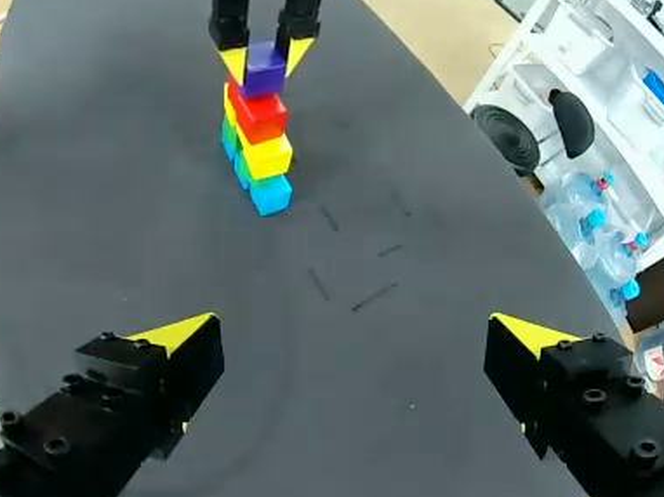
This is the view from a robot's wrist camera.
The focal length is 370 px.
In this image, the depth of point (397, 270) is roughly 36.6 cm.
The Euclidean distance from the purple cube @ (265, 75) to point (312, 313) measures 20.2 cm.
Looking through the camera, point (312, 313) is about 32.5 cm away.
The purple cube @ (265, 75) sits 23.7 cm from the camera.
In this image, the depth of point (597, 28) is roughly 96.5 cm.
From the viewpoint of this photo, point (136, 91) is 37.0 cm away.
